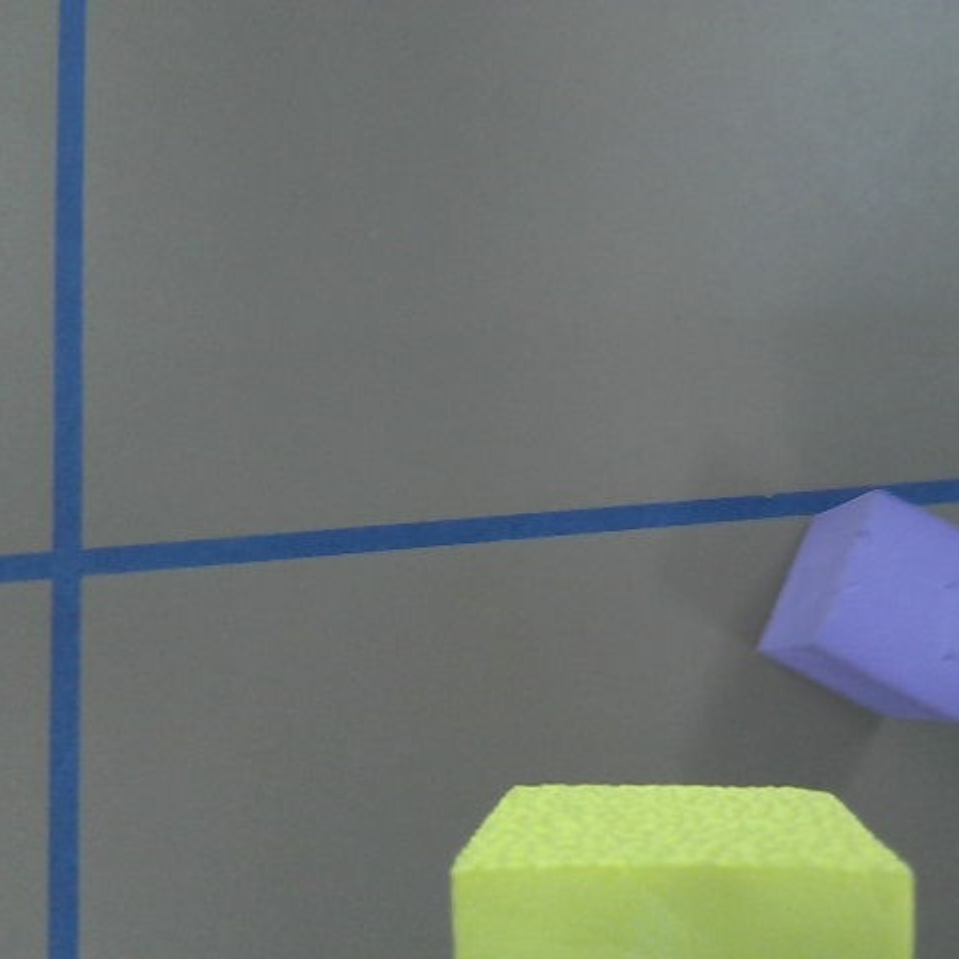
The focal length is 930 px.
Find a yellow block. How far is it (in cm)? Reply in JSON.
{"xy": [574, 870], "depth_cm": 9.8}
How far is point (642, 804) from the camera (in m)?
0.117
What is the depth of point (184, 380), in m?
0.358
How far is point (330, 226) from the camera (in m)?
0.375
